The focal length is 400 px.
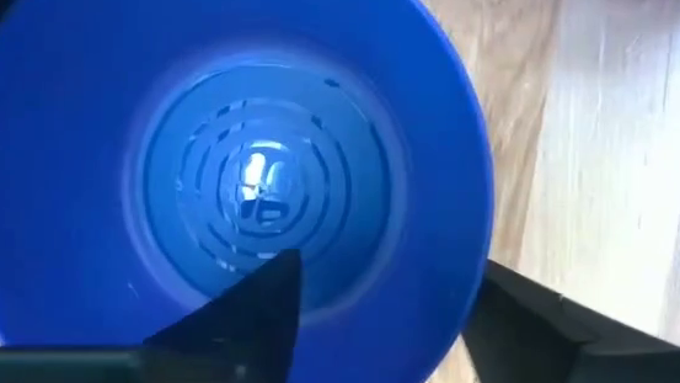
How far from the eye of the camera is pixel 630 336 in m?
0.060

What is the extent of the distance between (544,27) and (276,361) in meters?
0.123

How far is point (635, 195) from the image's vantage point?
0.123 metres

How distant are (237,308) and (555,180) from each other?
10.5cm

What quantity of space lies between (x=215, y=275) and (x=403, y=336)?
0.066 meters

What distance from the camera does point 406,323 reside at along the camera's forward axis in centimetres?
9.8

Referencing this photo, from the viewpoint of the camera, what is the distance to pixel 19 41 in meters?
0.092

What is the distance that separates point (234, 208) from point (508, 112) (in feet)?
0.304

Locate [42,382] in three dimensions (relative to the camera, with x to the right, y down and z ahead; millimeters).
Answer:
(-27, 17, 35)

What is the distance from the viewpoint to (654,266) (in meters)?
0.122

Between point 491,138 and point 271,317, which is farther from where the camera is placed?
point 491,138

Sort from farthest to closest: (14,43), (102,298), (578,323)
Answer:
(102,298) → (14,43) → (578,323)

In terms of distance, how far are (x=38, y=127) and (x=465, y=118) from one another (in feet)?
0.353

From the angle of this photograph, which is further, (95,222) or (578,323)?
(95,222)

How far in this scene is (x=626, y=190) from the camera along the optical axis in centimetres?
12.3

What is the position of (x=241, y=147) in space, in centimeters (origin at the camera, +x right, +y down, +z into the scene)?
(-3.2, -1.4, 12.9)

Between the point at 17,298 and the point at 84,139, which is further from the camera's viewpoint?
the point at 84,139

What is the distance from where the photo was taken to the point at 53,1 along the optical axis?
0.302 ft

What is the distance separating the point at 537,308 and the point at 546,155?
0.070 m

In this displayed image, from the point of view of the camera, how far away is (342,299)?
124mm

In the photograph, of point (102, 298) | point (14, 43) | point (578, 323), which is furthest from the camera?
point (102, 298)

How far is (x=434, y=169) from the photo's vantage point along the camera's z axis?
101 millimetres

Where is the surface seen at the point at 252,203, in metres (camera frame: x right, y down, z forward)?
(-0.028, 0.004, 0.129)
